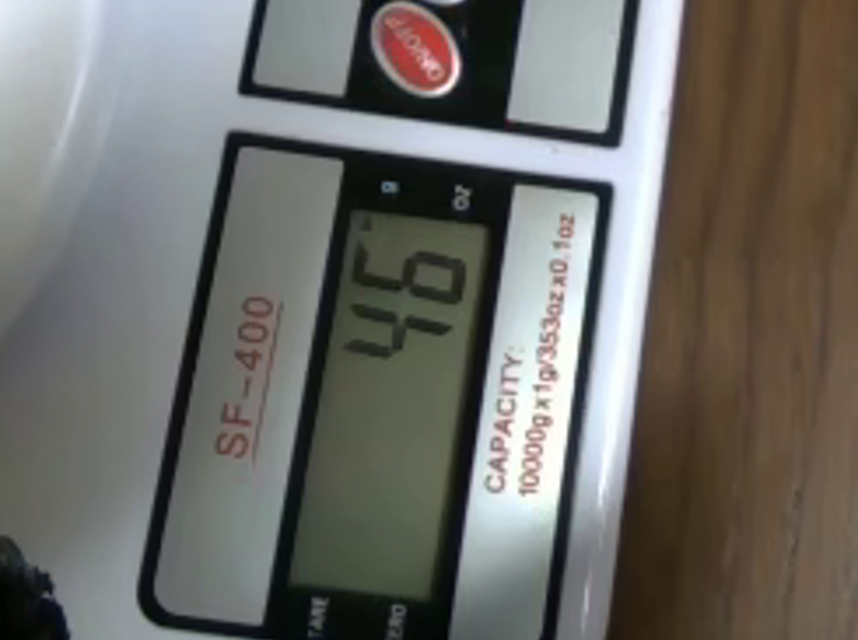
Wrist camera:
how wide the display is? 0.8 inches
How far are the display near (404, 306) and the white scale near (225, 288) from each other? 1.0 inches
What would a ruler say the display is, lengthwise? 2.0 inches
